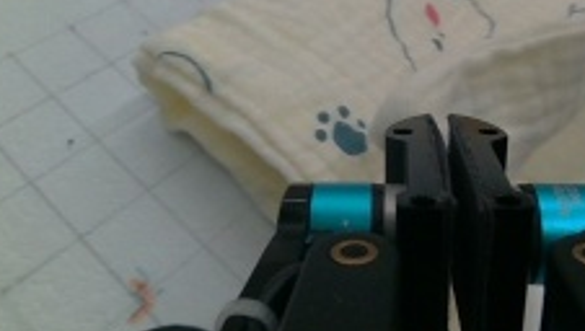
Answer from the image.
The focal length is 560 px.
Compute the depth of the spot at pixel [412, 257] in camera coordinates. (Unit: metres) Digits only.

0.078

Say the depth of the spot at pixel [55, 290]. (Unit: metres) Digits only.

0.145

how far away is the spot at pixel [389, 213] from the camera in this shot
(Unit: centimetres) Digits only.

8.2

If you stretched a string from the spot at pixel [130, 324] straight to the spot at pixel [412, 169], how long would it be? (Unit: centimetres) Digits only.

8.4

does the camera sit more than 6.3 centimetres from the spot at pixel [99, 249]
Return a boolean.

true

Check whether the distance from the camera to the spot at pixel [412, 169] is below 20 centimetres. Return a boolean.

true

